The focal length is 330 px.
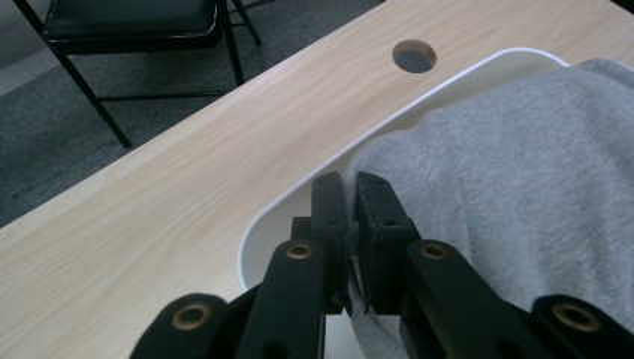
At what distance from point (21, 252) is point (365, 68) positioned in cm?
36.9

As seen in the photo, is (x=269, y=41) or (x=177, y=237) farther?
(x=269, y=41)

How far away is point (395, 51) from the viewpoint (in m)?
0.373

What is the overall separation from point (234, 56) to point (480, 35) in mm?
685

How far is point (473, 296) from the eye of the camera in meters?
0.056

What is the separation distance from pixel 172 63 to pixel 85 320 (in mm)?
1166

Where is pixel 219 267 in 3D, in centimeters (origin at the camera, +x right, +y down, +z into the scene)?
(-8.3, 7.4, 27.4)

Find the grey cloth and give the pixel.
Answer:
(524,186)

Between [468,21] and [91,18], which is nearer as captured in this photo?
[468,21]

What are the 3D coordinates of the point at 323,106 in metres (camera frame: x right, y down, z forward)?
(0.007, -0.076, 0.338)

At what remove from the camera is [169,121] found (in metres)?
1.102

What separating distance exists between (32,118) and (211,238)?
1252 mm

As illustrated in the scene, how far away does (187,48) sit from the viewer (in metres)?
0.747

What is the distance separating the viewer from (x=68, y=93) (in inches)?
45.53

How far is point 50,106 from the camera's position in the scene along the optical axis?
3.722ft

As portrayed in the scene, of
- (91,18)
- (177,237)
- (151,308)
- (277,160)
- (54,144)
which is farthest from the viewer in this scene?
(54,144)

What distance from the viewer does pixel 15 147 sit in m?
1.072

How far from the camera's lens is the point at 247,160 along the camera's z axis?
313 mm
